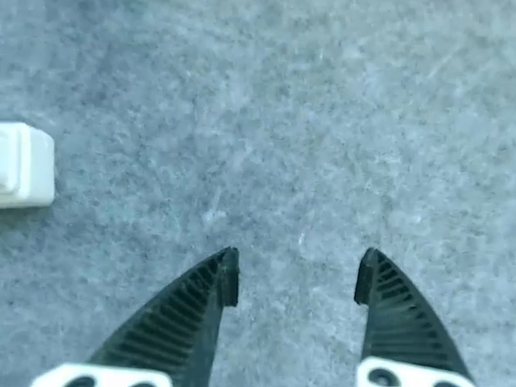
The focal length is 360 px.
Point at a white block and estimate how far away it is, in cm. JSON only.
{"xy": [24, 165], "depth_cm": 13.3}
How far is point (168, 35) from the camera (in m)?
0.15
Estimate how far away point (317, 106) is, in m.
0.15
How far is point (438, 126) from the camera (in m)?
0.15
